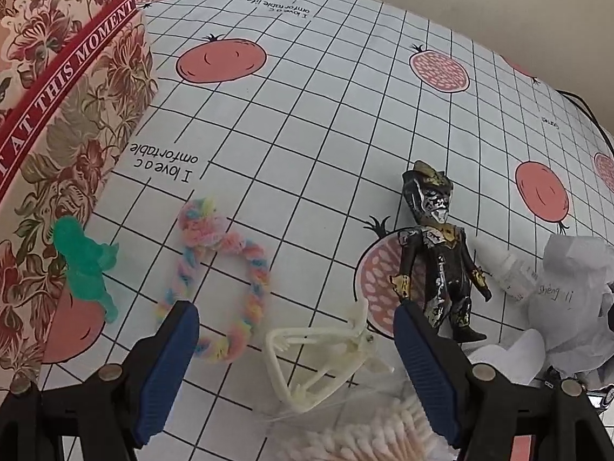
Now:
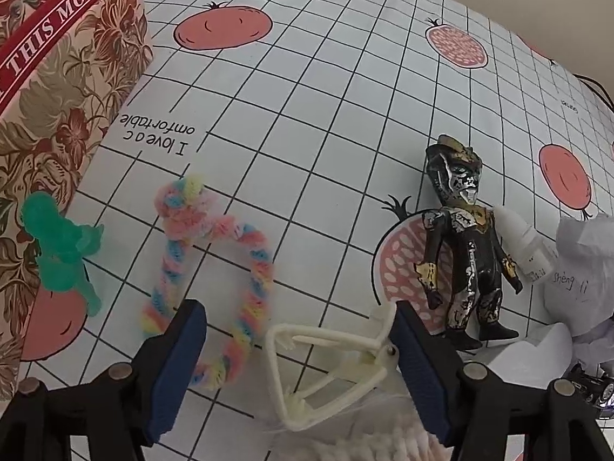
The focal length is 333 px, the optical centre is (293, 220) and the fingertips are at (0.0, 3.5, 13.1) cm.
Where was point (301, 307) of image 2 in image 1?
[292, 314]
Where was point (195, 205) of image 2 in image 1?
[209, 218]
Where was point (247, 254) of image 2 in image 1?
[247, 264]
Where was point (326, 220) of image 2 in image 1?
[314, 239]
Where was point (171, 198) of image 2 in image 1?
[192, 211]
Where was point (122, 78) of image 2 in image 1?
[131, 110]
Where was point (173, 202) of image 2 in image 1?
[193, 214]
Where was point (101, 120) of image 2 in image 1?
[113, 149]
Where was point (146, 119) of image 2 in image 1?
[153, 148]
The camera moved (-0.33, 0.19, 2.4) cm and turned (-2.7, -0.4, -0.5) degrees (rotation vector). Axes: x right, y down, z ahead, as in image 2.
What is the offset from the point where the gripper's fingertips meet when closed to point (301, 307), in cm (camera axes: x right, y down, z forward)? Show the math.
Match in image 1: (292, 314)
Lens distortion: too large to triangulate
Estimated depth ≈ 14.1 cm
Right of the camera = (x - centre x) · depth / focal length = (301 - 293) · 14.1 / 333 = 0.3 cm
Down from the camera = (y - centre y) · depth / focal length = (307 - 220) · 14.1 / 333 = 3.7 cm
Offset = (right, down, depth) - fingertips = (0.3, 3.7, 14.1) - (0.0, 3.5, 13.1) = (0.3, 0.2, 1.0) cm
Would the fingertips close on that exact spot? maybe
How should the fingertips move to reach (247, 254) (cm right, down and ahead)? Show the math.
Match in image 1: (247, 264)
Lens distortion: small
Corrected for the turn = (247, 264) rotated by (2.7, 0.4, 0.5) degrees = (249, 248)
Parallax in y = 248 - 254 = -6 px, too small to triangulate
Estimated depth ≈ 14.7 cm
Right of the camera = (x - centre x) · depth / focal length = (247 - 293) · 14.7 / 333 = -2.0 cm
Down from the camera = (y - centre y) · depth / focal length = (254 - 220) · 14.7 / 333 = 1.5 cm
Offset = (right, down, depth) - fingertips = (-2.0, 1.5, 14.7) - (0.0, 3.5, 13.1) = (-2.0, -2.0, 1.6) cm
Would the fingertips close on that exact spot? no
